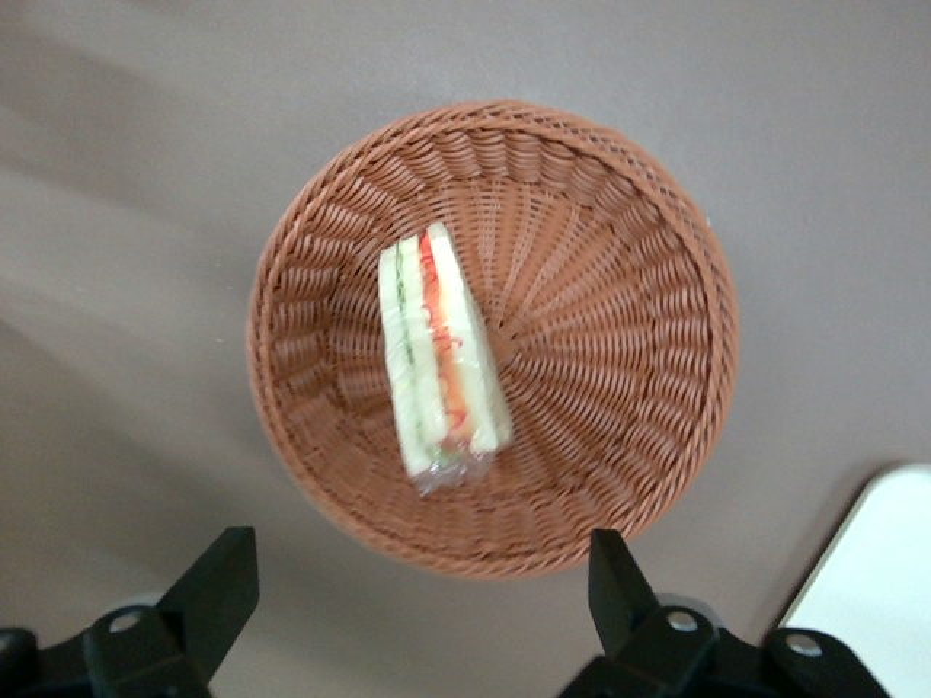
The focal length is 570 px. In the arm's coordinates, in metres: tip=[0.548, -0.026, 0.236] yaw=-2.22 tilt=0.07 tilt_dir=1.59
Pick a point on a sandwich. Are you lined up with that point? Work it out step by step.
Sandwich: at (438, 358)
Going straight down, the gripper lands at: (455, 413)
Offset right in the picture ≈ -0.010 m
Offset up in the picture ≈ 0.023 m
Picture right, in the arm's axes = (cos(yaw), sin(yaw)) = (cos(-2.22), sin(-2.22)) = (-0.605, -0.797)
Picture up, in the arm's axes = (-sin(yaw), cos(yaw)) = (0.797, -0.605)
Move = offset right × picture right + offset up × picture up = -0.010 × (-0.605, -0.797) + 0.023 × (0.797, -0.605) = (0.024, -0.006) m
Goal = tip + move = (0.548, -0.026) + (0.024, -0.006) = (0.572, -0.032) m
Distance to move = √(0.024² + (-0.006)²) = 0.025 m
Lined up (within 0.02 m)? 0.025 ≥ 0.02, so no
